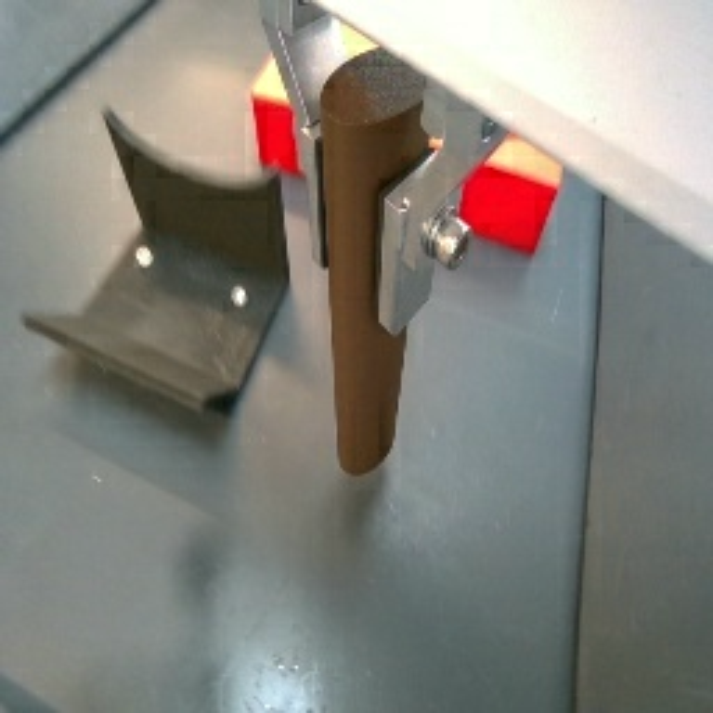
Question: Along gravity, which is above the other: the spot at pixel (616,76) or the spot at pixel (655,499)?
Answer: the spot at pixel (616,76)

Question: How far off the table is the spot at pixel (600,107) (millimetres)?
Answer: 199 millimeters

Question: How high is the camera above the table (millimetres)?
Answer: 235 millimeters

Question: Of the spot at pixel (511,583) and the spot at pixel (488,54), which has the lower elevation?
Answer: the spot at pixel (511,583)

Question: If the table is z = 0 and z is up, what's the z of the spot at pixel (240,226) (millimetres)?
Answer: 36 millimeters

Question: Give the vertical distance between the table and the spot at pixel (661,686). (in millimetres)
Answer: 34 millimeters

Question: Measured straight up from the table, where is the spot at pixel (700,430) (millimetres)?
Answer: 48 millimeters

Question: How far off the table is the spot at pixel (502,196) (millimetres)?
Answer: 32 millimeters

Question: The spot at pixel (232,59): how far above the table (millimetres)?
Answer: 0 millimeters

